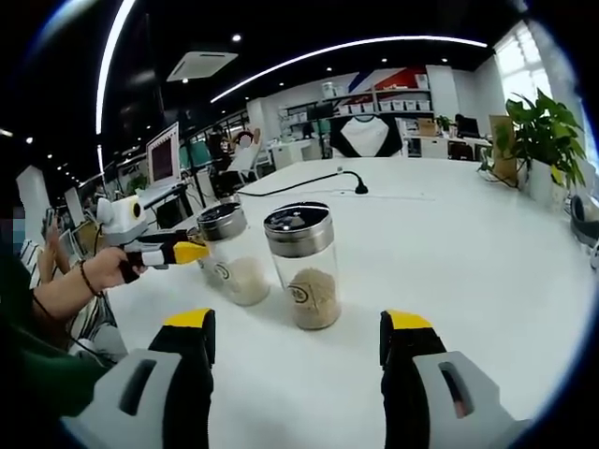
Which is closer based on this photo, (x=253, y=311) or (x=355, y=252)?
(x=253, y=311)

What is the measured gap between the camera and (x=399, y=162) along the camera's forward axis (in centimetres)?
80.7

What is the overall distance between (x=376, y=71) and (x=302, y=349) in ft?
18.40

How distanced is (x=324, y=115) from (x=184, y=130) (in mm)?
2785

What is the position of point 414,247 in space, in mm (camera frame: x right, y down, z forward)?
(180, 37, 266)

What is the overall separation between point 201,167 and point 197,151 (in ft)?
0.59

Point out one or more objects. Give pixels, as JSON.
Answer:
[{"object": "white table", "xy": [468, 243]}, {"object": "ceiling light strips", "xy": [361, 42]}]

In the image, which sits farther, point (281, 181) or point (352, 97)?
point (352, 97)

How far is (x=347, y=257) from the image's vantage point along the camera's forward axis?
0.933 ft

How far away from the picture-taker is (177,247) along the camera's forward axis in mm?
222

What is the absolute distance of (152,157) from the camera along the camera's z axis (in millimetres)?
715

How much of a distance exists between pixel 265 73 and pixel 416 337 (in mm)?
4853

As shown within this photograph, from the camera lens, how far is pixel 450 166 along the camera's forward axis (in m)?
0.63

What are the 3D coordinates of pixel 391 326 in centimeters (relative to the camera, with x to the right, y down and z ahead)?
(5.0, 5.5, 8.6)

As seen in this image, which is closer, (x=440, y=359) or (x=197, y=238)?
(x=440, y=359)

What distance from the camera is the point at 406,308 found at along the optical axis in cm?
17.8

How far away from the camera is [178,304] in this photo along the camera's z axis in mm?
244

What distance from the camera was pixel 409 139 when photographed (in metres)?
2.27
